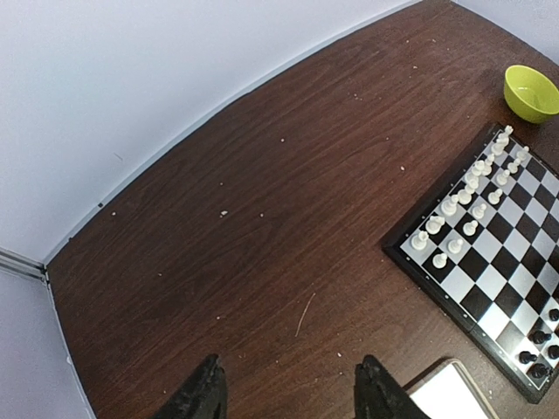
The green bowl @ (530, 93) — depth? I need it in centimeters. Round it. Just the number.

36

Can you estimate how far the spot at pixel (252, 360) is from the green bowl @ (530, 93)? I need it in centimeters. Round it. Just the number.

61

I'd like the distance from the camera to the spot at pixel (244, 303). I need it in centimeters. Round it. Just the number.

35

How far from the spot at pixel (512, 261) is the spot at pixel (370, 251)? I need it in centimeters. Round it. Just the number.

18

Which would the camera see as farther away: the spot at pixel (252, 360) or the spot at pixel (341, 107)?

spot at pixel (341, 107)

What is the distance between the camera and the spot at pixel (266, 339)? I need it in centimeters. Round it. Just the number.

33

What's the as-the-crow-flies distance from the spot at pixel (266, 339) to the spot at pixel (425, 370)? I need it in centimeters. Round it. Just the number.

19

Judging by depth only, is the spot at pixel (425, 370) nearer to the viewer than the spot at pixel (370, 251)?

yes

